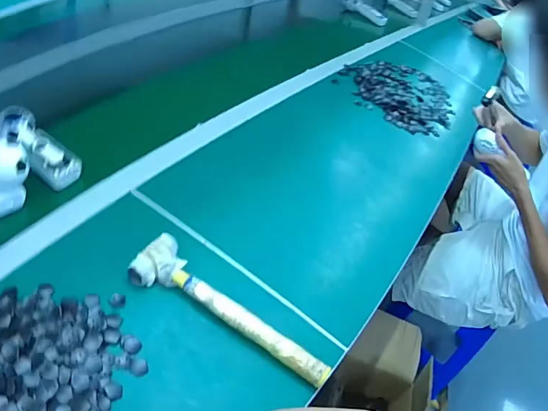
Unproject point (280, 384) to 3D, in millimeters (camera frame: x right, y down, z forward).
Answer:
(12, 182, 435)

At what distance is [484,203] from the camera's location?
1.283m

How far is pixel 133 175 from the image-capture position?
608 millimetres

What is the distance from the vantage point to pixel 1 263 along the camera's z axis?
45.3 centimetres

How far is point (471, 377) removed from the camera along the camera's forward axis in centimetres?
134.8

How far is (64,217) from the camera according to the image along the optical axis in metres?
0.532

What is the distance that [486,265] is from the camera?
104.8cm

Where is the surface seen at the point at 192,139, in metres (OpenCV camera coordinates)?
(-0.123, -0.105, 0.691)

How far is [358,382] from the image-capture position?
1.146 meters

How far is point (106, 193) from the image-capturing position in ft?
1.883

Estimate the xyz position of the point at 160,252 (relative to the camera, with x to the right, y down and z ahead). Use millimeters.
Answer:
(-127, 52, 485)

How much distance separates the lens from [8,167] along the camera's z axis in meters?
0.467
